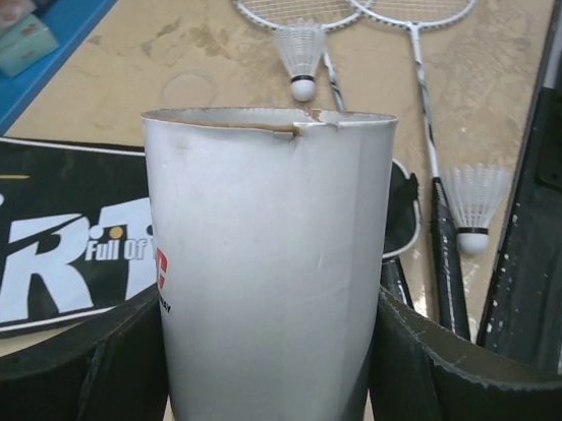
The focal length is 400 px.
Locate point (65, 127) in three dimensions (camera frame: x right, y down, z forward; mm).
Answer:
(-243, -93, 455)

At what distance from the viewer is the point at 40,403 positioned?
0.202 ft

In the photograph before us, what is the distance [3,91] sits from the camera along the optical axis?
1.529 feet

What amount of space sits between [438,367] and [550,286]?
0.354 metres

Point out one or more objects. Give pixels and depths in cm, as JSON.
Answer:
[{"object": "black SPORT bag", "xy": [53, 249], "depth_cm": 37.3}, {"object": "long white tube", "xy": [267, 269], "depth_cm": 8.1}]

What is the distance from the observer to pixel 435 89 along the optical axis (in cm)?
45.0

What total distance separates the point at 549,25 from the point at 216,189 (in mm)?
587

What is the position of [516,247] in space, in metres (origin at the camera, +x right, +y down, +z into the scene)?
(0.224, 0.035, 0.366)

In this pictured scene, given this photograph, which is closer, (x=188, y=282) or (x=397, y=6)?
(x=188, y=282)

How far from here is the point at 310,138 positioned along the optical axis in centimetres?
7.4

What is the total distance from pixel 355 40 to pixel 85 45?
337 mm

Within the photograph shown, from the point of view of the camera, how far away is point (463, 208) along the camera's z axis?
361 millimetres

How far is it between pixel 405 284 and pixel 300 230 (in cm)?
29.1

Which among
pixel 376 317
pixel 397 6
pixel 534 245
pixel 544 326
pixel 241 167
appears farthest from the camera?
pixel 397 6

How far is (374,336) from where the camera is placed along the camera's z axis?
0.374ft

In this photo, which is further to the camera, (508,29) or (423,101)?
(508,29)

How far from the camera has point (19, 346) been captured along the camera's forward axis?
14.00 inches

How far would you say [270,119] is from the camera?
4.92 inches
